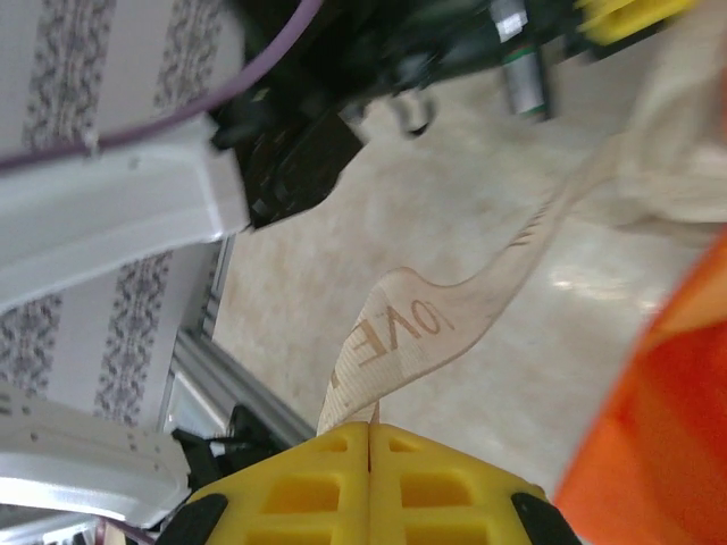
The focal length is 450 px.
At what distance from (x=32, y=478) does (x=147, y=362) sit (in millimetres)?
445

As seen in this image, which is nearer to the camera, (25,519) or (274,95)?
(274,95)

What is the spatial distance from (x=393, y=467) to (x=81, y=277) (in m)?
0.21

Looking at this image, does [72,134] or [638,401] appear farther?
[72,134]

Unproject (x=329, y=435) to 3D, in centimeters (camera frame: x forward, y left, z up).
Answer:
(8.3, 0.6, -2.9)

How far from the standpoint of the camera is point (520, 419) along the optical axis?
318 millimetres

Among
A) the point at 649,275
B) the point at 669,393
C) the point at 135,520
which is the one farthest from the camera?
the point at 135,520

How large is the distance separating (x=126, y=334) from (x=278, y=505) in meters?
0.69

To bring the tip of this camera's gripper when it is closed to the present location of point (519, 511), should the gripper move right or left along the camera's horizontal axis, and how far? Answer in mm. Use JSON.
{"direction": "right", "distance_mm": 20}

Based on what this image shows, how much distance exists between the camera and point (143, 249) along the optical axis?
22.9cm

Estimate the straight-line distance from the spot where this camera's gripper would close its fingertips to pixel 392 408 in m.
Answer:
0.32

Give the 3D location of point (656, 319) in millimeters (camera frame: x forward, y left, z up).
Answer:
(213, -141, -20)

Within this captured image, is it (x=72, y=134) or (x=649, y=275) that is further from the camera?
(x=72, y=134)

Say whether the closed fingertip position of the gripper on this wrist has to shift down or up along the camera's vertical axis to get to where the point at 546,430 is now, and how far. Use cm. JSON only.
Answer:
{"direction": "down", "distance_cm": 7.0}

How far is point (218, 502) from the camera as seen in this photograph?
6.2 cm

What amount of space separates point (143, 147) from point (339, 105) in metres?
0.10

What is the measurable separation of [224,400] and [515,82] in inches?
21.01

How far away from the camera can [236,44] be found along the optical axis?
2.133ft

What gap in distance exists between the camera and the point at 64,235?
206 mm

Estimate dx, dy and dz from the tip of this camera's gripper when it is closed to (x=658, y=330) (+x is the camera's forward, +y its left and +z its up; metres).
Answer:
(0.118, -0.140, 0.010)

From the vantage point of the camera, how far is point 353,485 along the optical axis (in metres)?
0.07

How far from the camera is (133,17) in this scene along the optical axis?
0.56 m

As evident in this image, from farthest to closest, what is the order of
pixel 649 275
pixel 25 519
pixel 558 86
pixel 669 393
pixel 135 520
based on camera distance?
pixel 25 519, pixel 135 520, pixel 558 86, pixel 649 275, pixel 669 393

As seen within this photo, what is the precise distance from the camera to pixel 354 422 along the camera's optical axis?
88 mm

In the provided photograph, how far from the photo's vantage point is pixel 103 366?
66.0 cm

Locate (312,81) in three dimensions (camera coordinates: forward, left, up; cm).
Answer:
(23.6, 2.7, 10.4)

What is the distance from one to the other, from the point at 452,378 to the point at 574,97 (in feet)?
0.74
